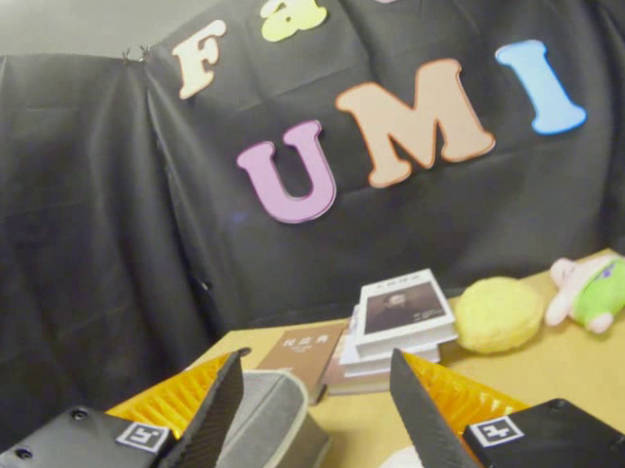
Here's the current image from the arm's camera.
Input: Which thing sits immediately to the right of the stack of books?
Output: A fuzzy yellow object is next to the stack of books.
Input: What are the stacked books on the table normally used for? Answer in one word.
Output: Reading
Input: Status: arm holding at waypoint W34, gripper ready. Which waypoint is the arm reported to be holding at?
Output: The arm is holding at waypoint W34.
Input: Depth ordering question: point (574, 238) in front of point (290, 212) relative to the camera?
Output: Yes
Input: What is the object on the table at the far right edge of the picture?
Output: A pink and green stuffed toy
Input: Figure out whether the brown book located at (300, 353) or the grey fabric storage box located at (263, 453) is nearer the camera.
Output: The grey fabric storage box
